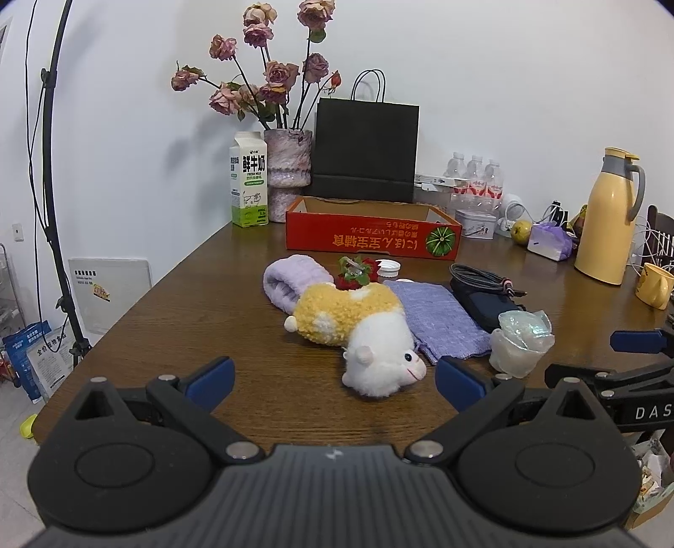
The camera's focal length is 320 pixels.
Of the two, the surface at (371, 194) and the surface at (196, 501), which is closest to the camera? surface at (196, 501)
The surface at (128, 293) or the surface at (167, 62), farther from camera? surface at (128, 293)
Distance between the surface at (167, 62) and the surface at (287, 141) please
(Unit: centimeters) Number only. 52.3
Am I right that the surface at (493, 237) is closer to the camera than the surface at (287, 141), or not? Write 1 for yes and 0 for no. 0
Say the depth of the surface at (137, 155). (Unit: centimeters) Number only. 79.5
